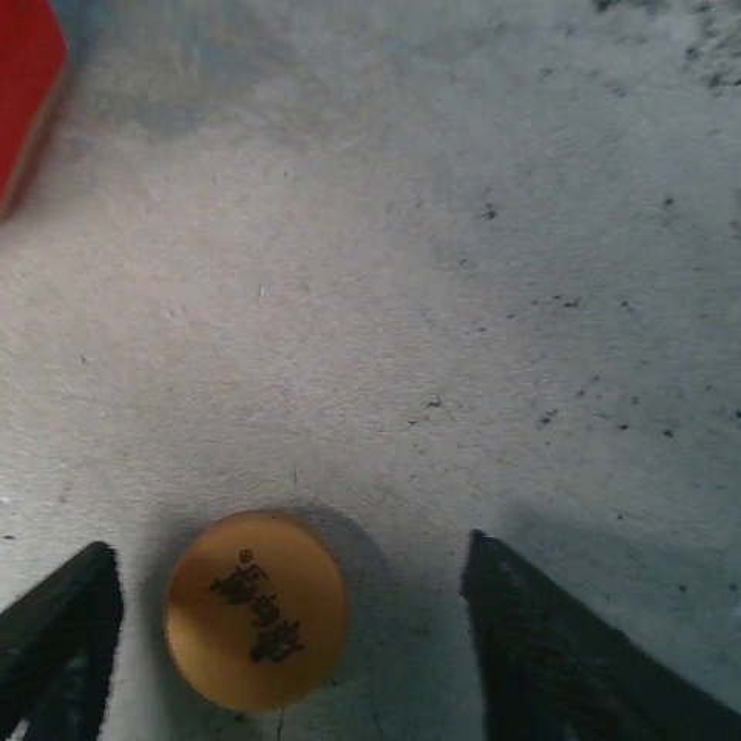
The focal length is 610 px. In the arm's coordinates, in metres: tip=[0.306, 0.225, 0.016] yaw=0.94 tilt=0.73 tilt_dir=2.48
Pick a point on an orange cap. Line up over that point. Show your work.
Orange cap: at (257, 610)
Going straight down, the gripper lands at: (293, 573)
Error right in the image ≈ -0.006 m
Error up in the image ≈ -0.006 m
Image right, in the arm's axes = (cos(yaw), sin(yaw)) = (cos(0.94), sin(0.94)) = (0.590, 0.808)
Image up, in the arm's axes = (-sin(yaw), cos(yaw)) = (-0.808, 0.590)
Move = error right × image right + error up × image up = -0.006 × (0.590, 0.808) + (-0.006) × (-0.808, 0.590) = (0.001, -0.008) m
New position = tip + move = (0.306, 0.225) + (0.001, -0.008) = (0.307, 0.217) m
Length of the move = √(0.001² + (-0.008)²) = 0.008 m
Lined up before moving (within 0.02 m)? 0.008 < 0.02, so yes
